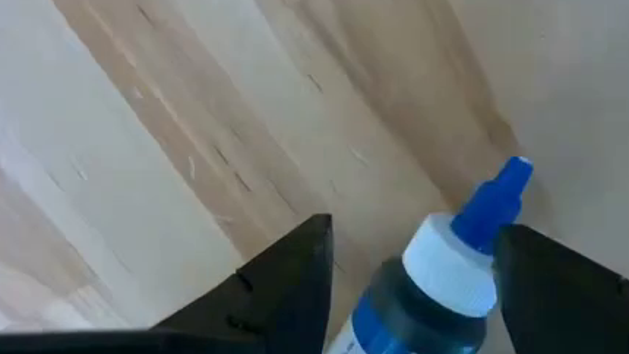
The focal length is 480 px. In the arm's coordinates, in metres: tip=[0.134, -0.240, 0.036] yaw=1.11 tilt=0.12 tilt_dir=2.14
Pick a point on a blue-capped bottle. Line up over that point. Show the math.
Blue-capped bottle: at (436, 290)
Where the gripper would land: (401, 191)
Gap right in the picture: about 0.006 m
Gap up in the picture: about -0.016 m
Picture right, in the arm's axes = (cos(yaw), sin(yaw)) = (cos(1.11), sin(1.11)) = (0.445, 0.896)
Picture up, in the arm's axes = (-sin(yaw), cos(yaw)) = (-0.896, 0.445)
Move = gap right * picture right + gap up * picture up = 0.006 * (0.445, 0.896) + (-0.016) * (-0.896, 0.445) = (0.017, -0.002) m
New position = tip + move = (0.134, -0.240) + (0.017, -0.002) = (0.151, -0.242) m
Distance to move = sqrt(0.017^2 + (-0.002)^2) = 0.017 m
Lined up before moving (within 0.02 m)? 0.017 < 0.02, so yes
